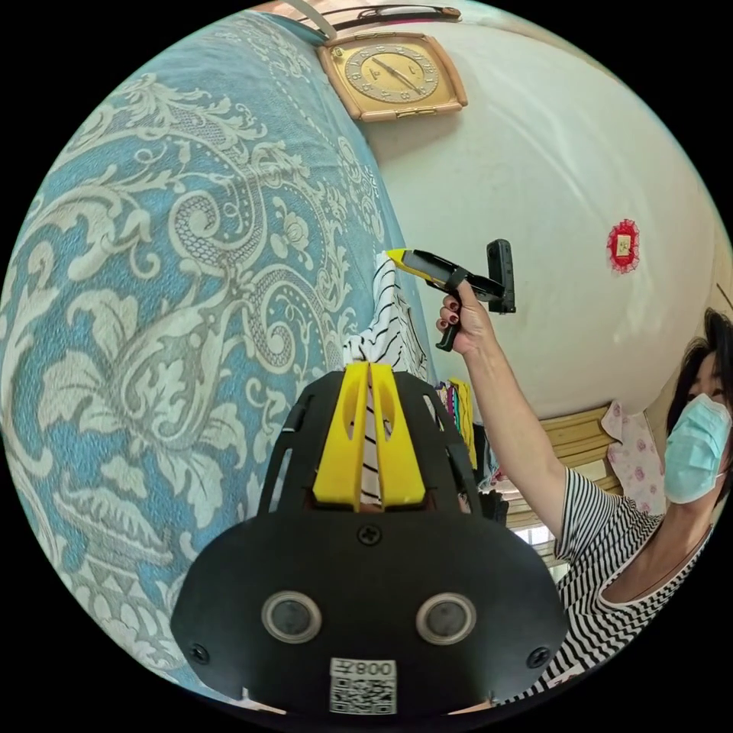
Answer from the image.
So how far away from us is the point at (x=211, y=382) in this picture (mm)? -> 103 mm.
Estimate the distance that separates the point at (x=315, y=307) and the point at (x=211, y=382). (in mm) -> 143 mm.
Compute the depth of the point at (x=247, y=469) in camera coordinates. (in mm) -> 115 mm.
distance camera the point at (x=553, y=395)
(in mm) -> 1691 mm.
